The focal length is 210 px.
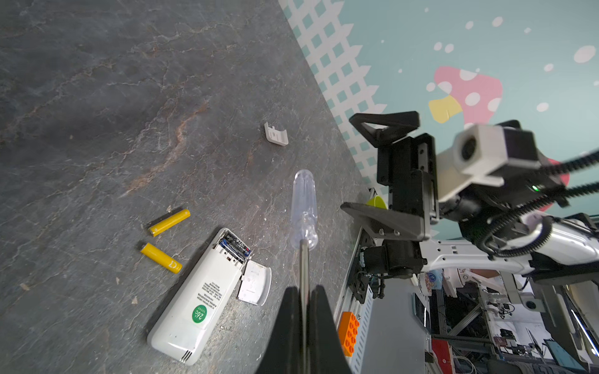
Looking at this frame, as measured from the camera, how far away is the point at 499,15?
1.585 feet

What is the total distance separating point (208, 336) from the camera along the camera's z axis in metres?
0.227

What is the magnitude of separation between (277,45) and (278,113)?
0.207 metres

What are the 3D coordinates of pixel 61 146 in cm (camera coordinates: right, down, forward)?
(-22.1, -2.9, 19.1)

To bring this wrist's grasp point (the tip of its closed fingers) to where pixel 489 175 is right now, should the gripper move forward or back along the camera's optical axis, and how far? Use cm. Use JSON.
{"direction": "forward", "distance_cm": 8.3}

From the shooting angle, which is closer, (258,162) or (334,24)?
(258,162)

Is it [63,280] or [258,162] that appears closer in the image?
[63,280]

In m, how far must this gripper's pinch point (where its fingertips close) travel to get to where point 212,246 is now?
0.204

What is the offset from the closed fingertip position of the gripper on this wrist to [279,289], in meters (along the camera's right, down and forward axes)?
(-0.038, 0.111, 0.239)

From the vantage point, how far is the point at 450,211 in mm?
268

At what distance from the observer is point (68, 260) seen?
0.576 feet

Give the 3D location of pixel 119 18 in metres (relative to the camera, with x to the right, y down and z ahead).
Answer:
(-0.231, -0.190, 0.261)

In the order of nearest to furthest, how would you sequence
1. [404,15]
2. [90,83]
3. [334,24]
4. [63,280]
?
[63,280] → [90,83] → [404,15] → [334,24]

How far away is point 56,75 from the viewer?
0.661 ft

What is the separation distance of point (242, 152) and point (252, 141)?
0.035 meters

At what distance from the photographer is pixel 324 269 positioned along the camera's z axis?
43.5 cm

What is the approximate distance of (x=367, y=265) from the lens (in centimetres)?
53.2

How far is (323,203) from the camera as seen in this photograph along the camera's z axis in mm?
503

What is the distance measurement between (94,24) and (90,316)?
287 mm

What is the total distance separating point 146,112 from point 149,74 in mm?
53

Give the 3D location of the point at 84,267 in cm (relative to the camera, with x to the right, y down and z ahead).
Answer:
(-19.0, 7.1, 18.1)

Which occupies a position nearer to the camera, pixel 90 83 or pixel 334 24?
pixel 90 83

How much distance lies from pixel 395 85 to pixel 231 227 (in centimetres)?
60.4

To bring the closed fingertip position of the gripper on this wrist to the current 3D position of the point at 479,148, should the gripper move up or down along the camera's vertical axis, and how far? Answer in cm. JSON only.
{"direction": "up", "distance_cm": 7.5}

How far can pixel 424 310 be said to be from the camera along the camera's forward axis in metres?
0.847

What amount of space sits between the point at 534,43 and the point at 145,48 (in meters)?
0.777

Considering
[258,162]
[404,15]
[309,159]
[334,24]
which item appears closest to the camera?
[258,162]
